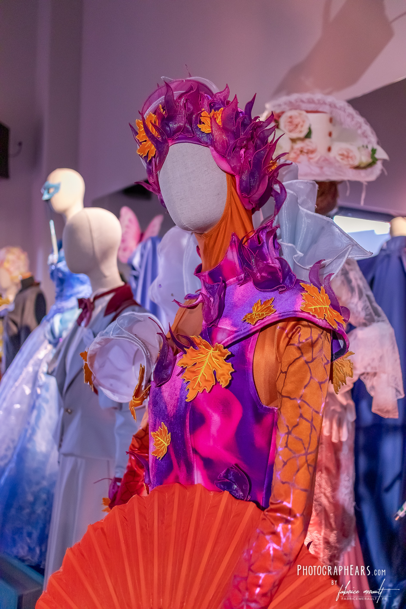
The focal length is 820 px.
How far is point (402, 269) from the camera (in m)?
2.744
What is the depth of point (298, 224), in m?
1.973
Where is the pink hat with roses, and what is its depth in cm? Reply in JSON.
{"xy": [325, 138], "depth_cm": 284.8}
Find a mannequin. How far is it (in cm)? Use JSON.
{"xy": [81, 405], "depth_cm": 281.6}
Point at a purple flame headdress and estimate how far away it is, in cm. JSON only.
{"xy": [214, 133], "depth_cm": 188.8}
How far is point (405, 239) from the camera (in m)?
2.704
